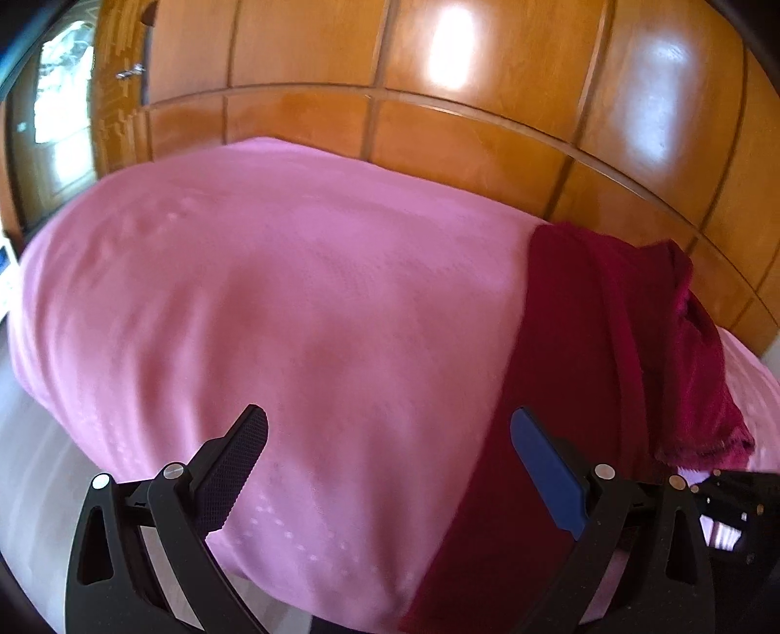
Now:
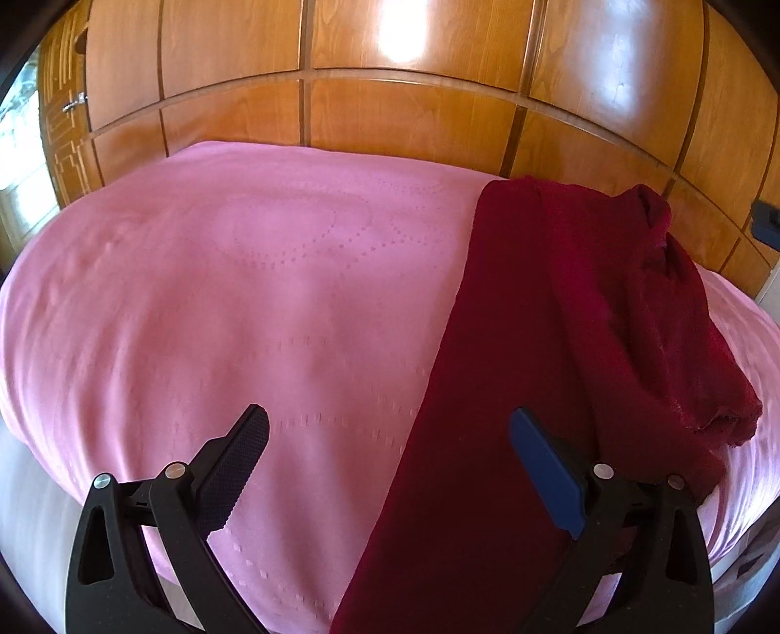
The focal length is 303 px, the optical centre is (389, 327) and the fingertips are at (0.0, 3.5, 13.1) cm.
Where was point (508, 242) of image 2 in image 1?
[557, 281]
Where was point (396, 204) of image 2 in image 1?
[460, 231]
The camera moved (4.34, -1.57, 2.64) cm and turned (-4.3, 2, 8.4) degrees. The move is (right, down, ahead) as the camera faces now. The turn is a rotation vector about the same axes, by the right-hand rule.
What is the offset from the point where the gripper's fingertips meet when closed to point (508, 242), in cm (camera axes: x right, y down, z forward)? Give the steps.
In image 1: (557, 281)
Lens distortion: too large to triangulate
Estimated depth ≈ 22.7 cm
Right of the camera ≈ 9.8 cm
Down from the camera ≈ -6.9 cm
From the fingertips = (right, down, depth) - fingertips = (9.8, -6.9, 22.7) - (0.0, 3.5, 13.1) = (9.8, -10.4, 9.6) cm
Is that point where the fingertips would close? no
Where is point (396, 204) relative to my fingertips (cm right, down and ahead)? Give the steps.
In image 1: (460, 231)
Lens distortion: too large to triangulate
Estimated depth ≈ 28.9 cm
Right of the camera ≈ 0.7 cm
Down from the camera ≈ -12.5 cm
From the fingertips = (right, down, depth) - fingertips = (0.7, -12.5, 28.9) - (0.0, 3.5, 13.1) = (0.7, -16.0, 15.8) cm
Is that point where the fingertips would close? no
